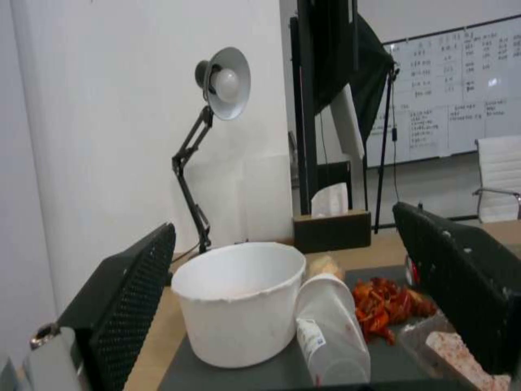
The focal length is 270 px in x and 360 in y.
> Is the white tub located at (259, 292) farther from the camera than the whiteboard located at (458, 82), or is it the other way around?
The whiteboard sits farther back.
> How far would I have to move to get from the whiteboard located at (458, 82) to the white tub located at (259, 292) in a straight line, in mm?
2963 mm
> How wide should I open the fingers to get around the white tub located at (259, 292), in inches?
Approximately 6.9 in.
